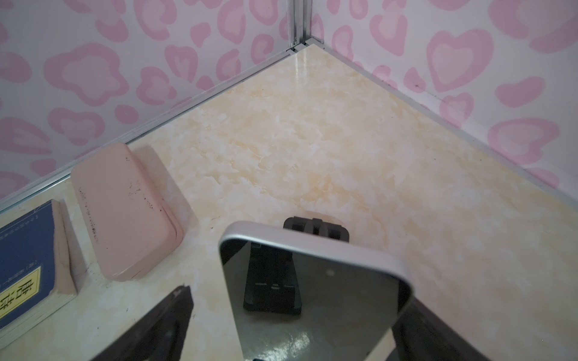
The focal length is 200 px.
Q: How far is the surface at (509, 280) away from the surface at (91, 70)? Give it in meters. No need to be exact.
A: 0.56
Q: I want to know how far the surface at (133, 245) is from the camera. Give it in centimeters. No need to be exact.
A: 20
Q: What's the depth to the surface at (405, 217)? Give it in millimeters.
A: 223
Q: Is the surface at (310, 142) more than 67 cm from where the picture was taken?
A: no
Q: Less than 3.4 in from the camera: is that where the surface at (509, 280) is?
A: no
